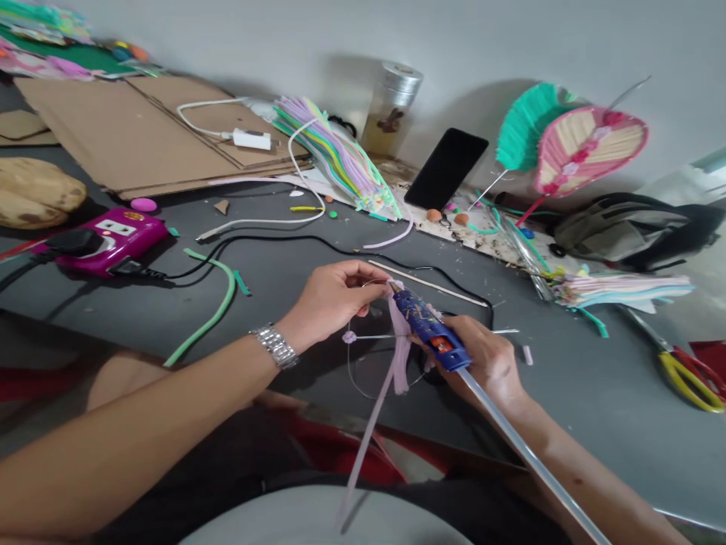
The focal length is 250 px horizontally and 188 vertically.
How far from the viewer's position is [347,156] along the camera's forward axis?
15.34 inches

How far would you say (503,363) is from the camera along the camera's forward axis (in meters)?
0.218

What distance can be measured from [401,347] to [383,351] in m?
0.026

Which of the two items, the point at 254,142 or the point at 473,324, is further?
the point at 254,142

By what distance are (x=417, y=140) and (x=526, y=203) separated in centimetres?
28.4

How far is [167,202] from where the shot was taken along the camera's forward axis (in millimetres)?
338

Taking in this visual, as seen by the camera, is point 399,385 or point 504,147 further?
point 504,147

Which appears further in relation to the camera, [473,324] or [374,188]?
[374,188]

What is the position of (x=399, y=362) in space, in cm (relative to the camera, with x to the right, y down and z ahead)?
(4.0, 13.1, 27.2)

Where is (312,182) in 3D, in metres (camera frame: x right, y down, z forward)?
(-0.087, -0.208, 0.425)

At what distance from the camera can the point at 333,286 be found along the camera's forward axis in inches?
9.31

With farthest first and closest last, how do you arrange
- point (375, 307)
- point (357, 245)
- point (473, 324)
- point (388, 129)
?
1. point (388, 129)
2. point (357, 245)
3. point (375, 307)
4. point (473, 324)

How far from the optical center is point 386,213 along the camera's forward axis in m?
0.424

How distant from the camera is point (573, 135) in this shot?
38.6cm

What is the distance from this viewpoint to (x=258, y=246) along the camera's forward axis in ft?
1.095

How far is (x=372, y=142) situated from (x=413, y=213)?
21.8 cm

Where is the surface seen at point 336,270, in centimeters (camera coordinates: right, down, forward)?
(-2.7, -0.3, 25.6)

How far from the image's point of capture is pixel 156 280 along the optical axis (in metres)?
0.271

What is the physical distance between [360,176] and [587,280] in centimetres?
42.4

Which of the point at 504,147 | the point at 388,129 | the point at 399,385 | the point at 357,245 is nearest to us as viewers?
the point at 399,385

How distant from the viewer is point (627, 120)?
1.209ft

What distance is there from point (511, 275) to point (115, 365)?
0.566 metres

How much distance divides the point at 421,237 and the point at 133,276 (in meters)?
0.388
